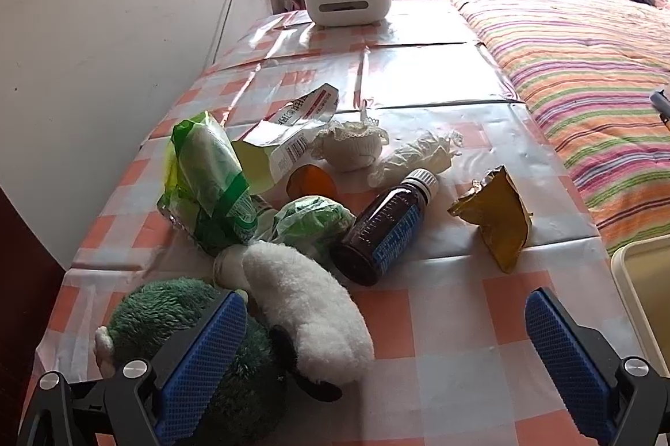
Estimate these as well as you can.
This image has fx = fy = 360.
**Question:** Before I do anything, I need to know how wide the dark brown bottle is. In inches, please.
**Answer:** 1.6 inches.

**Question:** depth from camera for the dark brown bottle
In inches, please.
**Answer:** 10.0 inches.

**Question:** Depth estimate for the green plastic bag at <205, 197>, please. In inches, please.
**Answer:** 9.0 inches.

